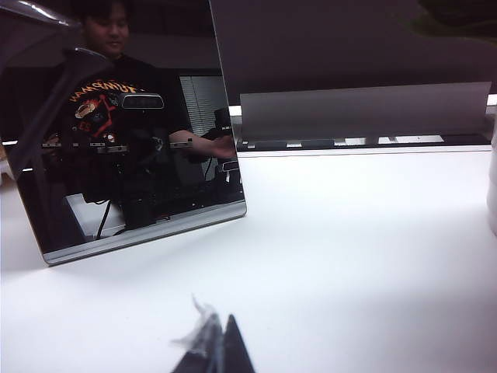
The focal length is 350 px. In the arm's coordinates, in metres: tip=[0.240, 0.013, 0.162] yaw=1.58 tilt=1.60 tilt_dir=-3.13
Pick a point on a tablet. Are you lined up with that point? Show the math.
Tablet: at (133, 148)
Where the gripper would land if it went straight down: below the image
Error right in the image: about -0.106 m
Error up in the image: about 0.230 m
Image right, in the arm's axes = (cos(yaw), sin(yaw)) = (cos(1.58), sin(1.58)) = (-0.009, 1.000)
Image up, in the arm's axes = (-sin(yaw), cos(yaw)) = (-1.000, -0.009)
Move = error right * image right + error up * image up = -0.106 * (-0.009, 1.000) + 0.230 * (-1.000, -0.009) = (-0.229, -0.108) m
Target = tip + move = (0.240, 0.013) + (-0.229, -0.108) = (0.011, -0.095) m
Length of the move = sqrt((-0.229)^2 + (-0.108)^2) = 0.253 m
Lined up (within 0.02 m)? 0.253 >= 0.02, so no
